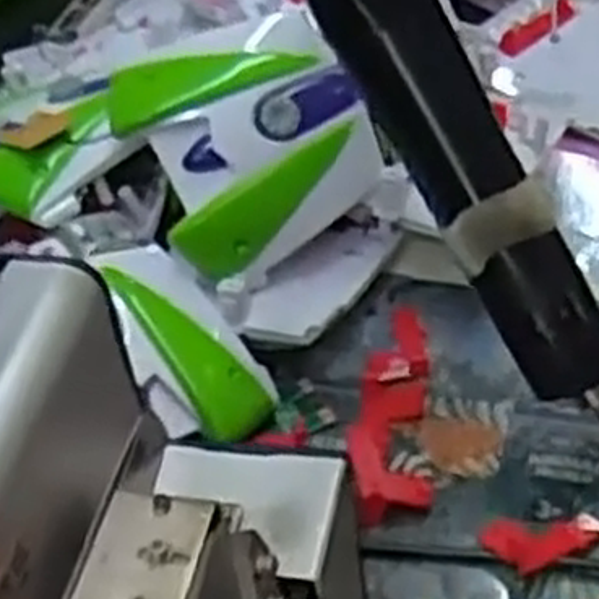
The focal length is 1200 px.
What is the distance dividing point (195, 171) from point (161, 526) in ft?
0.638

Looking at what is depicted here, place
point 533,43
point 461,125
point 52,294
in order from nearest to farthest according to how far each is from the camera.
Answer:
point 52,294
point 461,125
point 533,43

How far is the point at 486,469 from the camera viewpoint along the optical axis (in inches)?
16.55

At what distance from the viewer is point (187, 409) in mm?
426

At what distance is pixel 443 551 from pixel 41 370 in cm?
17.1

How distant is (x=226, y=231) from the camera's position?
0.453 metres

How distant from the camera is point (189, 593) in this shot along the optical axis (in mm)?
275

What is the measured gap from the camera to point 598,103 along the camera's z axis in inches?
21.72

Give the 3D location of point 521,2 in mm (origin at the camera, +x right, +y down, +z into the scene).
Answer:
(116, -155, 610)

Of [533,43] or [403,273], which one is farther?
[533,43]

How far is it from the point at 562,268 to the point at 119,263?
16.7cm

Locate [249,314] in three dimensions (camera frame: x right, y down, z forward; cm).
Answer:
(-1.9, 0.5, 45.7)

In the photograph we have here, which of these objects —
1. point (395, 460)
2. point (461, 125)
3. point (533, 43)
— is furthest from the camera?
point (533, 43)

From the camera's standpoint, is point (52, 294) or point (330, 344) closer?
point (52, 294)

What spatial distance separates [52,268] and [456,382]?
0.654 ft

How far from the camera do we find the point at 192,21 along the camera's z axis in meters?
0.624

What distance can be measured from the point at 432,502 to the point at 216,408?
0.272 ft

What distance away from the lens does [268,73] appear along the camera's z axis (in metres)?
0.455

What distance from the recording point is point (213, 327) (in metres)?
0.451

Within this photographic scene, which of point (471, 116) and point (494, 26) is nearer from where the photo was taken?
point (471, 116)

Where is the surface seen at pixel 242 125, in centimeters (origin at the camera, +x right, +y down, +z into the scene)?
(-2.1, -6.5, 45.0)

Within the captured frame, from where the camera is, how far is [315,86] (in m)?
0.455

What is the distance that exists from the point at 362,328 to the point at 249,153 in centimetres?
8.4
